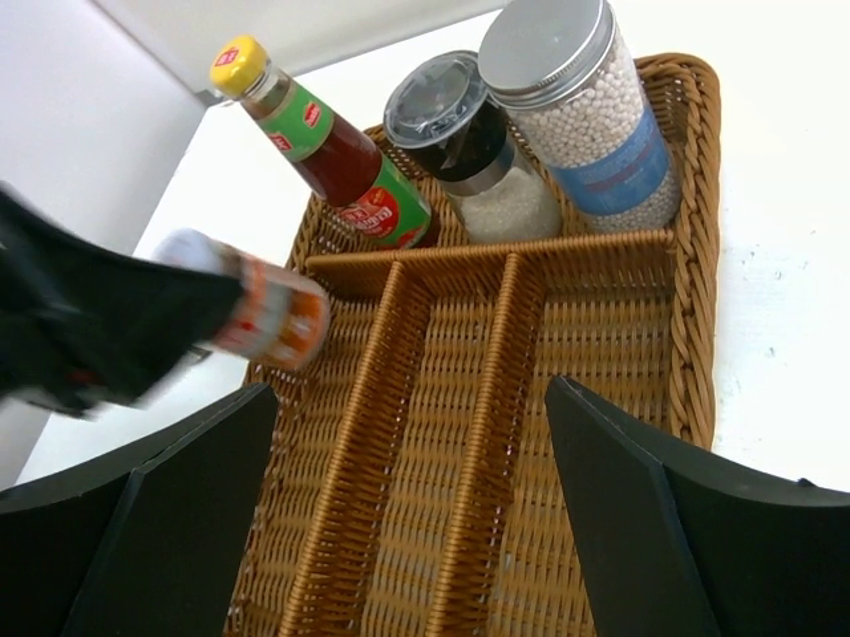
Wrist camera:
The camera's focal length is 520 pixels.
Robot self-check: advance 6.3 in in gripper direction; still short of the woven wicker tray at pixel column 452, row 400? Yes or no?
No.
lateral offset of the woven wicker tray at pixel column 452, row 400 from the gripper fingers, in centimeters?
2.2 cm right.
